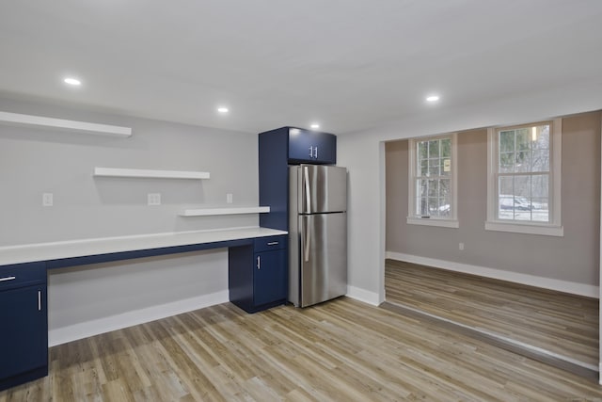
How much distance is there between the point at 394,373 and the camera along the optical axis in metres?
2.52

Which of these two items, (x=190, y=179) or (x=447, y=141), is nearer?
(x=190, y=179)

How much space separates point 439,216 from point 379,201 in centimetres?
225

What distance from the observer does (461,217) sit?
5332 mm

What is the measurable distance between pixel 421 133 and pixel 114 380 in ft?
11.6

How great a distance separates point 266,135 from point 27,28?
2.79 metres

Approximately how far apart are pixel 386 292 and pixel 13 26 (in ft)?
14.2

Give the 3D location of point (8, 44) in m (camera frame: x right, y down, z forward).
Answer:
(-1.57, -0.84, 1.76)

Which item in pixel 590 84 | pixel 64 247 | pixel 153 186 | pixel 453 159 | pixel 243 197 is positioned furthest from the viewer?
pixel 453 159

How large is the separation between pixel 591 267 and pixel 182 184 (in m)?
5.12

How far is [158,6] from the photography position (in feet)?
4.65

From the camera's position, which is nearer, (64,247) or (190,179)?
(64,247)

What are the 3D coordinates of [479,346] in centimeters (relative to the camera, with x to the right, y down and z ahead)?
(159, 130, 291)

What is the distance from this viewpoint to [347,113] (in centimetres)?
329

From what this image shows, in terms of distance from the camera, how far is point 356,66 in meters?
2.10

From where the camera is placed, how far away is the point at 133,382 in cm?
240

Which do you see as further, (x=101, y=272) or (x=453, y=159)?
(x=453, y=159)

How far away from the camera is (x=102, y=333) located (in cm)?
318

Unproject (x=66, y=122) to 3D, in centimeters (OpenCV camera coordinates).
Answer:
(-201, -67, 280)

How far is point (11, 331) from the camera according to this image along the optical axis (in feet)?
7.60

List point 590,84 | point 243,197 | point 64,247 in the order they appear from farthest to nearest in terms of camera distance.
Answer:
point 243,197 > point 64,247 > point 590,84

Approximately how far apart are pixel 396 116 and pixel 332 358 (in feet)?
8.01

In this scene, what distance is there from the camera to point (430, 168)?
578cm
